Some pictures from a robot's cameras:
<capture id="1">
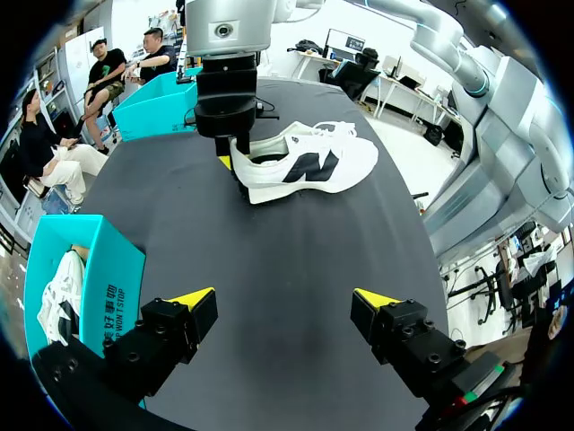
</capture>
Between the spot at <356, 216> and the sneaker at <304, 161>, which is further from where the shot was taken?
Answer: The spot at <356, 216>
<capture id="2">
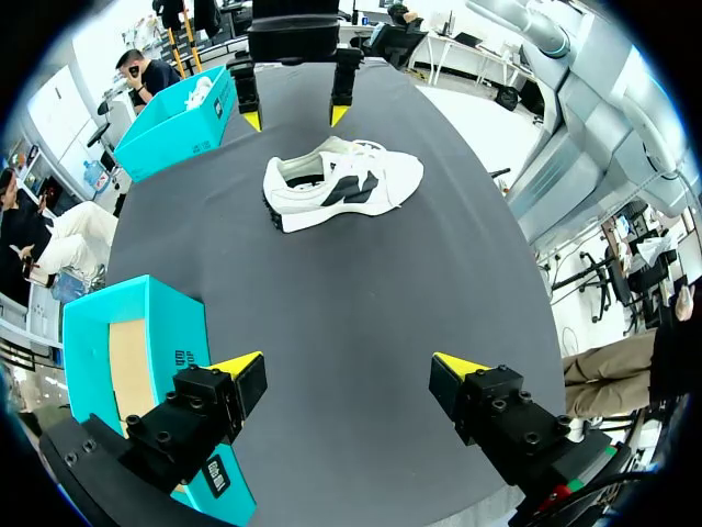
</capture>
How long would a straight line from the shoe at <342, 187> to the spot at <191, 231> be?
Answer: 30.3cm
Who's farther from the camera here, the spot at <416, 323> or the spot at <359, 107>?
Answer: The spot at <359, 107>
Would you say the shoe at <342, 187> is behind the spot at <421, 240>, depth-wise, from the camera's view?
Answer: No
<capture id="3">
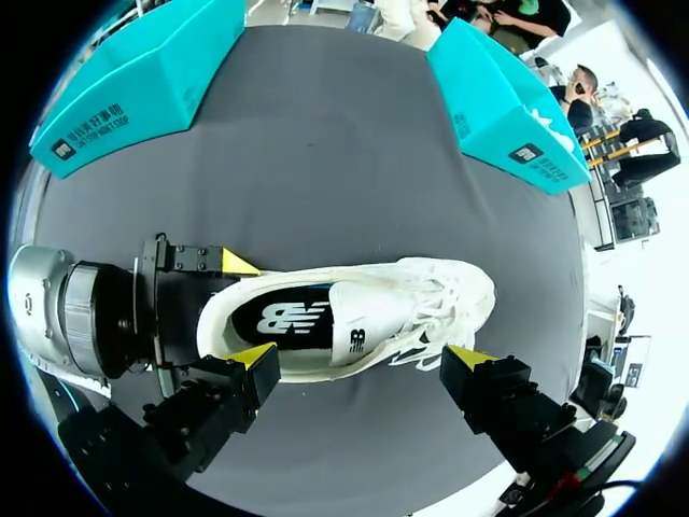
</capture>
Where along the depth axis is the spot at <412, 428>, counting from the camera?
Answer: 23.7cm
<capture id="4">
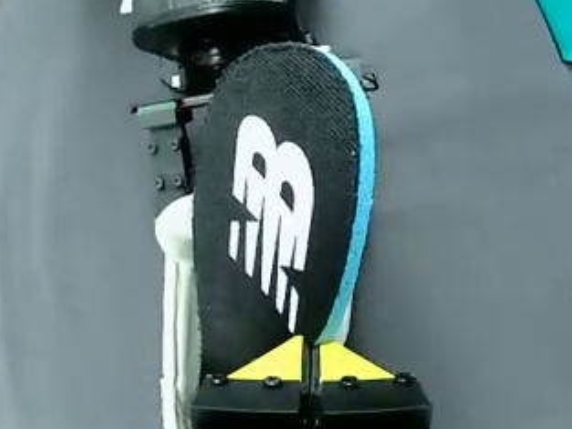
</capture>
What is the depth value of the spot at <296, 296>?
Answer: 10.7cm
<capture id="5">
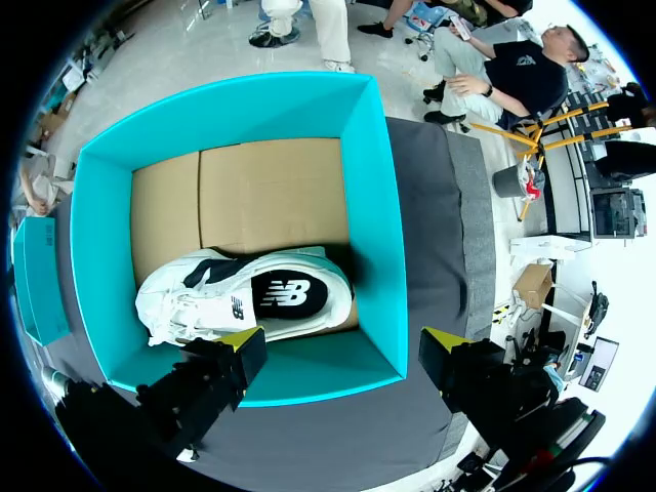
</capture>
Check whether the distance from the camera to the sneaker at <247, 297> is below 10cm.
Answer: No
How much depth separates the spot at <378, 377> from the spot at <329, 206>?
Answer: 11.0cm
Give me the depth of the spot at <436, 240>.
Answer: 33.6cm
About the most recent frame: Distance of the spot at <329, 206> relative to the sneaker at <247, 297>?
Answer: 16.3cm
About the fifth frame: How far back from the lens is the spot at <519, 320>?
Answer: 152.2cm
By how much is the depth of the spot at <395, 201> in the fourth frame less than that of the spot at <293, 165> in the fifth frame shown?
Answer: 4.3cm
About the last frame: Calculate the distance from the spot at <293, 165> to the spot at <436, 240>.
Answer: 25.1cm
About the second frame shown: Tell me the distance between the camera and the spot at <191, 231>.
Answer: 37.0cm
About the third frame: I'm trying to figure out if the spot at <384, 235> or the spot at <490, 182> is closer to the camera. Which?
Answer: The spot at <384, 235>
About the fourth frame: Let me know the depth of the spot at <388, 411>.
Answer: 7.4cm
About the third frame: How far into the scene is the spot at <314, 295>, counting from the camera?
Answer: 17.6cm
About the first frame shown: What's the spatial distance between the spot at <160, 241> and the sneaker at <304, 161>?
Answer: 30.7cm
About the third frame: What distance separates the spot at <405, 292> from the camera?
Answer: 17.7cm
